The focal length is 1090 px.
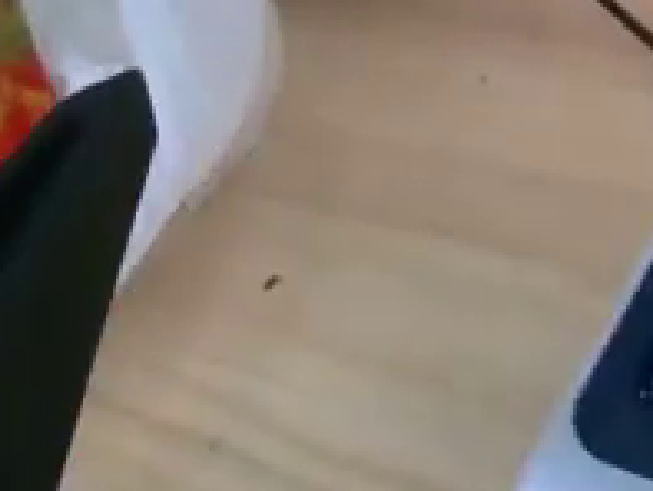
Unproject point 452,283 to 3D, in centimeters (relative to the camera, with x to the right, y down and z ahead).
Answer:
(4.0, 1.2, 34.0)

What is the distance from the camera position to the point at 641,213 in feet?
1.16

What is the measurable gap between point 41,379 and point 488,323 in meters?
0.24

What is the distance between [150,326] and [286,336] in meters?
0.04

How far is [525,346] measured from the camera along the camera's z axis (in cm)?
31.0

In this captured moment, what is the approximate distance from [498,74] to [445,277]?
0.443 ft

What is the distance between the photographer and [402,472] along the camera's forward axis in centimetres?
28.3

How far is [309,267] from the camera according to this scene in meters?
0.36

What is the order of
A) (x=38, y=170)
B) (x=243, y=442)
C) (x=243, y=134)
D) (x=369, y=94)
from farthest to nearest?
(x=369, y=94), (x=243, y=134), (x=243, y=442), (x=38, y=170)

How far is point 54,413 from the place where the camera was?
0.10 meters

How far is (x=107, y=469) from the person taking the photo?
303 millimetres

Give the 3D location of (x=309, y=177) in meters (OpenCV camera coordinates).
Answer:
(-0.005, -0.025, 0.401)

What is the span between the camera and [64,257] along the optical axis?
0.332 ft

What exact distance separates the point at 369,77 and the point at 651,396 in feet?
0.89

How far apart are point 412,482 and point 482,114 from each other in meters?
0.18

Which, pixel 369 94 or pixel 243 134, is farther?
pixel 369 94

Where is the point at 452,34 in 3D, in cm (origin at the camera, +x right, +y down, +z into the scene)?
(5.7, -9.5, 48.2)

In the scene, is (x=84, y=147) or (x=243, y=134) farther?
(x=243, y=134)

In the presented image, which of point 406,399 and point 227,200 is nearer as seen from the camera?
point 406,399

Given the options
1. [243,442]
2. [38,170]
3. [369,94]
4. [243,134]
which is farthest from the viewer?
[369,94]

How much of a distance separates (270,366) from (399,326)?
1.54 inches

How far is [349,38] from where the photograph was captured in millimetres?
492

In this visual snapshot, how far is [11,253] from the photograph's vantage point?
96mm
